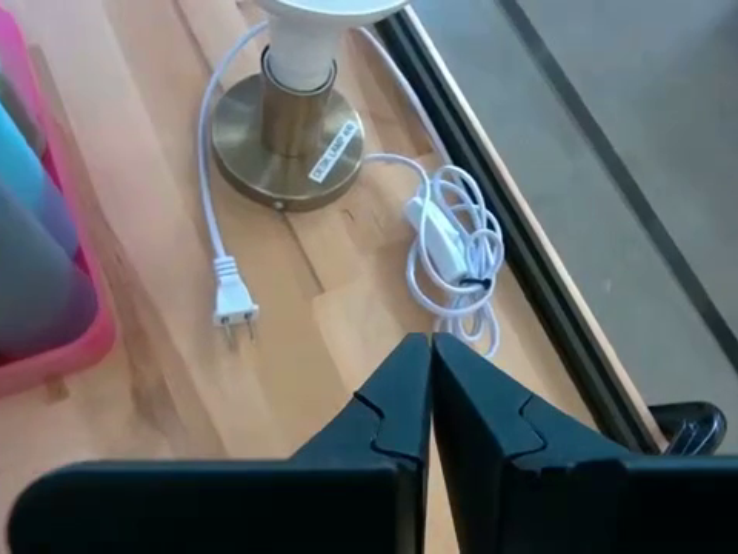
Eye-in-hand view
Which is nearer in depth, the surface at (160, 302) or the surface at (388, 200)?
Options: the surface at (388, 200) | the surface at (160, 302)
the surface at (160, 302)
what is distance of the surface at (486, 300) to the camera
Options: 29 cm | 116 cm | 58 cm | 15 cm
29 cm
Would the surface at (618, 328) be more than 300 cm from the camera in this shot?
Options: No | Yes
No
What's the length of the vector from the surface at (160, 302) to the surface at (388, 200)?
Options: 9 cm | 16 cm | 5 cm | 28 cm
16 cm
